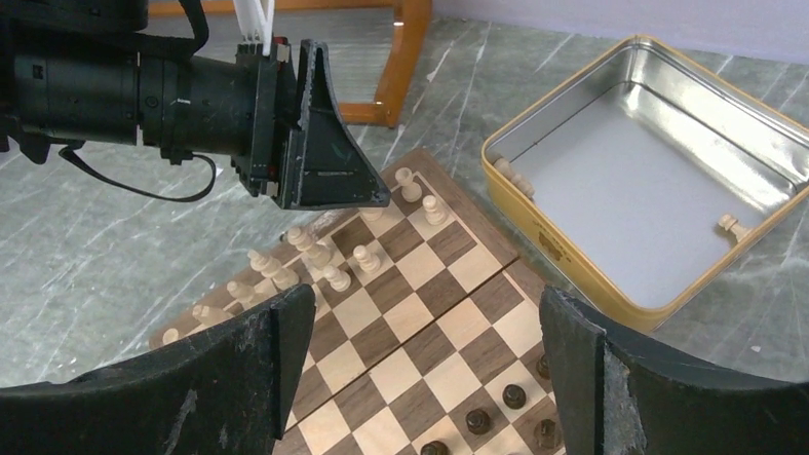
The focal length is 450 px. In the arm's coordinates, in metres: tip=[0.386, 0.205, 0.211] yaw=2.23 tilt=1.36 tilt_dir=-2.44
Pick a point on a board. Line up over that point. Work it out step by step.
Board: at (472, 353)
Going straight down, the gripper lands at: (484, 388)
Error right in the image ≈ -0.007 m
Error up in the image ≈ 0.023 m
Image right, in the arm's axes = (cos(yaw), sin(yaw)) = (cos(2.23), sin(2.23)) = (-0.612, 0.790)
Image up, in the arm's axes = (-sin(yaw), cos(yaw)) = (-0.790, -0.612)
Move = error right × image right + error up × image up = -0.007 × (-0.612, 0.790) + 0.023 × (-0.790, -0.612) = (-0.014, -0.020) m
Goal = tip + move = (0.386, 0.205) + (-0.014, -0.020) = (0.372, 0.185) m
Distance to move = √((-0.014)² + (-0.020)²) = 0.024 m
Lined up to begin with (within 0.02 m)? 0.024 ≥ 0.02, so no
